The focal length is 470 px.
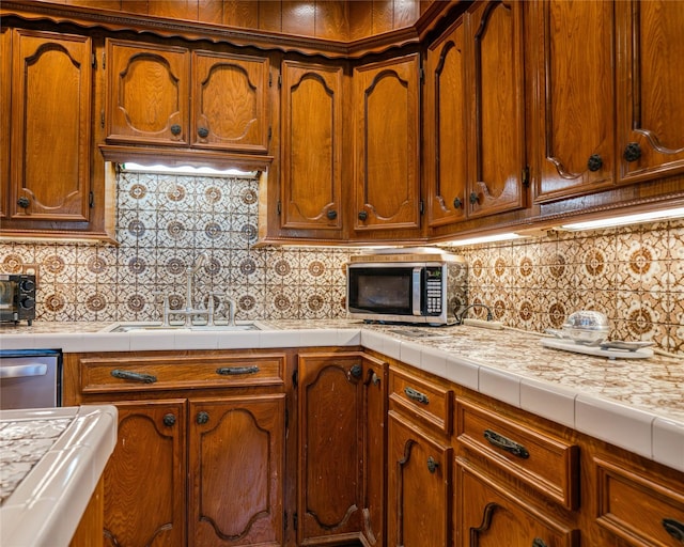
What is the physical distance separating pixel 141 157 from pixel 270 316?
99 cm

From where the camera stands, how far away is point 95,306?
2.30 meters

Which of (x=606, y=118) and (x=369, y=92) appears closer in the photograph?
(x=606, y=118)

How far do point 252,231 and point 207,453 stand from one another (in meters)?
1.13

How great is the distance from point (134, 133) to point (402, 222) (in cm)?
124

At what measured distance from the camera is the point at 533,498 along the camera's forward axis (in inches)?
39.3

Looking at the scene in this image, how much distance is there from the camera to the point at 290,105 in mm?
2230

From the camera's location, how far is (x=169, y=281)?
7.81 feet

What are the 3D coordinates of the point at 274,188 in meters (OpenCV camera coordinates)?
(-0.32, -0.40, 2.21)

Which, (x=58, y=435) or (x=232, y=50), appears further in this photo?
(x=232, y=50)

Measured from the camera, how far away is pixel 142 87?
6.82 ft

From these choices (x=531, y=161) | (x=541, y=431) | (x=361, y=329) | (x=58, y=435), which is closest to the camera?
(x=58, y=435)

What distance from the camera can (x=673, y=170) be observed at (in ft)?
3.38

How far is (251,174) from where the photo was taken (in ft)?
7.94

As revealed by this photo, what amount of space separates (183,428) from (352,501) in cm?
77

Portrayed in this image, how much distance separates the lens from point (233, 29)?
2141 millimetres

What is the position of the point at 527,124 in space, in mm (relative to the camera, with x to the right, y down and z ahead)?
(582, -468, 1485)

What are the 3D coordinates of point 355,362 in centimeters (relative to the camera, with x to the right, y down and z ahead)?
(6, 38, 201)

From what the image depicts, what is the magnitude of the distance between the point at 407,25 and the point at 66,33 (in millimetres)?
1484

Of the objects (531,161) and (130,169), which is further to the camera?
(130,169)

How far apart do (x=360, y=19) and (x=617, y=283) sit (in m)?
1.69

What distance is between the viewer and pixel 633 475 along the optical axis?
770 millimetres

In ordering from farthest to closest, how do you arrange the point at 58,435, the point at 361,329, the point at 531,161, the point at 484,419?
the point at 361,329, the point at 531,161, the point at 484,419, the point at 58,435
